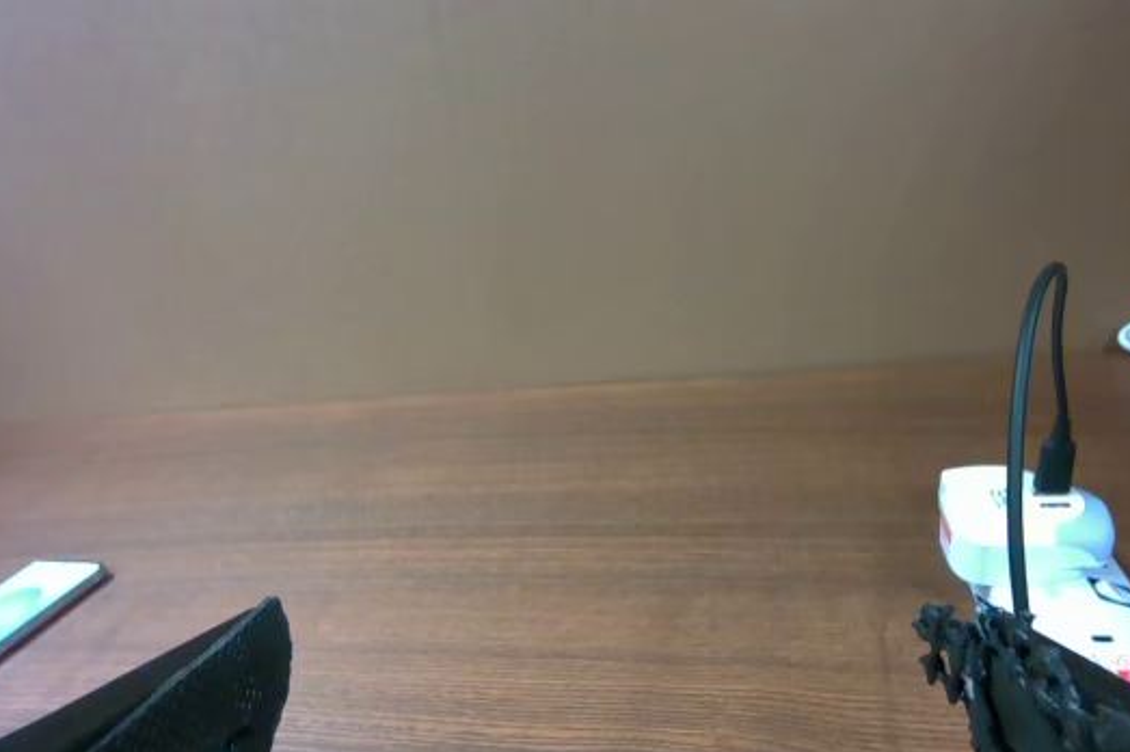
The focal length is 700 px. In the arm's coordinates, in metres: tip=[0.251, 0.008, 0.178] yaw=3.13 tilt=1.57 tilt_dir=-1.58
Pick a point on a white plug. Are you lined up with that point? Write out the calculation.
White plug: pixel (1070, 528)
Spot straight below the gripper: below the picture
Offset right in the picture ≈ 0.181 m
Offset up in the picture ≈ 0.186 m
Picture right, in the arm's axes = (cos(yaw), sin(yaw)) = (cos(3.13), sin(3.13)) = (-1.000, 0.012)
Picture up, in the arm's axes = (-sin(yaw), cos(yaw)) = (-0.012, -1.000)
Move = offset right * picture right + offset up * picture up = 0.181 * (-1.000, 0.012) + 0.186 * (-0.012, -1.000) = (-0.183, -0.184) m
New position = tip + move = (0.251, 0.008) + (-0.183, -0.184) = (0.068, -0.176) m
Length of the move = sqrt((-0.183)^2 + (-0.184)^2) = 0.260 m
Lined up (within 0.02 m)? 0.260 >= 0.02, so no
